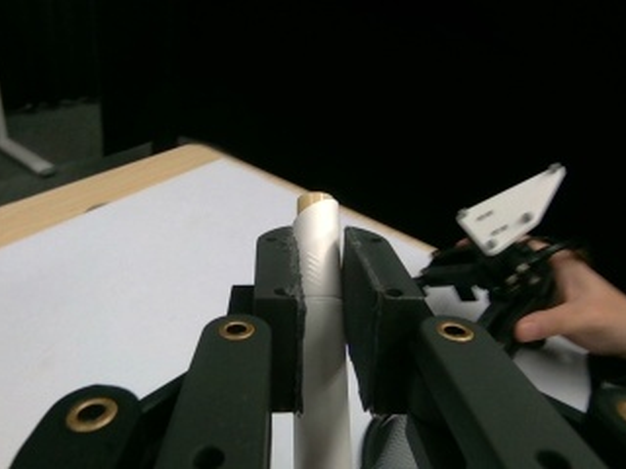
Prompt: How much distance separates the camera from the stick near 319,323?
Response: I'd say 0.093 m.

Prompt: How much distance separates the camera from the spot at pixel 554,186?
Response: I'd say 0.323 m.

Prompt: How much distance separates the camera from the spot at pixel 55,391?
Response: I'd say 0.272 m.

